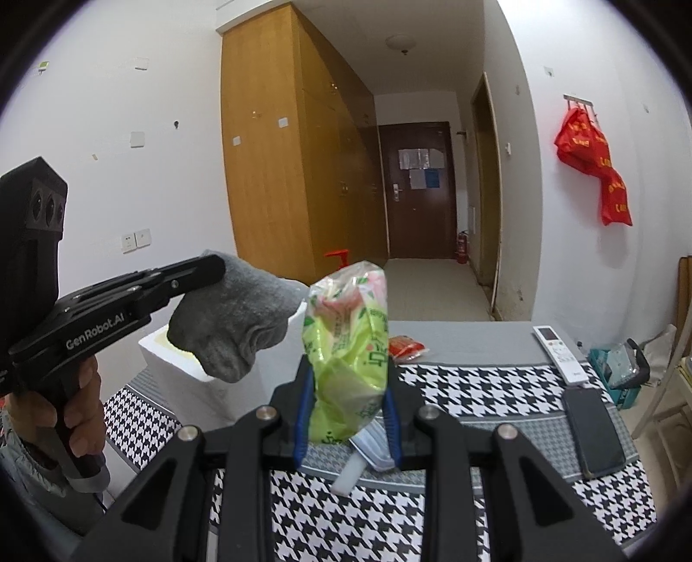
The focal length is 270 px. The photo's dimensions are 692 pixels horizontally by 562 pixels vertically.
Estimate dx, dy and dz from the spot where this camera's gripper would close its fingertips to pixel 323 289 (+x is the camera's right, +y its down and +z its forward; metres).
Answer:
(-0.013, -0.039, 0.003)

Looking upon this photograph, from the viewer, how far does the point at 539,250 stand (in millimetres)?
1067

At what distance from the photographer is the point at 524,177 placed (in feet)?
3.750

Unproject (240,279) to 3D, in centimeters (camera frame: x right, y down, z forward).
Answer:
(-7.2, -1.0, 17.1)

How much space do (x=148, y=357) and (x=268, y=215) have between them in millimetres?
1437

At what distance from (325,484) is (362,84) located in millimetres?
3682

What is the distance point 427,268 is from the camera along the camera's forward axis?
340.7 cm

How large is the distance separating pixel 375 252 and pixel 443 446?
124.14 inches

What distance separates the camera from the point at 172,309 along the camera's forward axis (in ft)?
3.977

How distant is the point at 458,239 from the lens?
11.475ft

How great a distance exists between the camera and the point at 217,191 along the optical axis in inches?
58.40

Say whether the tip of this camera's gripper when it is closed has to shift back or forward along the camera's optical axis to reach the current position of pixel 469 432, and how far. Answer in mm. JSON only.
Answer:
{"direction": "back", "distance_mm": 58}

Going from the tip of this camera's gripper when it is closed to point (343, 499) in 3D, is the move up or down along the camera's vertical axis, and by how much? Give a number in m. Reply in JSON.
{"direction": "down", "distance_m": 0.187}

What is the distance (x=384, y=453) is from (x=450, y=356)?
10.23 inches

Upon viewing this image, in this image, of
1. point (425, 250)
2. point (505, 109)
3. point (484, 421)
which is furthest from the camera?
point (425, 250)

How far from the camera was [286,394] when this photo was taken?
9.0 cm

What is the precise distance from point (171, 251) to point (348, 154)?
5.587 ft

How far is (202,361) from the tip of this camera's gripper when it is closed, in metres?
0.118

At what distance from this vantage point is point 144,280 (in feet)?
0.385

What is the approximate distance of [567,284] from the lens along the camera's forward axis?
1.039 meters

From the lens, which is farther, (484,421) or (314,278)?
(314,278)

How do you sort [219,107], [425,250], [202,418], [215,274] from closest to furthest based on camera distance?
[215,274], [202,418], [219,107], [425,250]

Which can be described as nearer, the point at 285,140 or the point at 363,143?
the point at 285,140

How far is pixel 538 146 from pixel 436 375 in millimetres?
1243

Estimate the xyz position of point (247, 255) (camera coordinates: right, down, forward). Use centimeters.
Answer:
(-67.7, -26.7, 171.5)

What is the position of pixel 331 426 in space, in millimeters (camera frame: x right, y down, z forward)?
(-7, 56, 103)

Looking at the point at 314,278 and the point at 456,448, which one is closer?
the point at 456,448
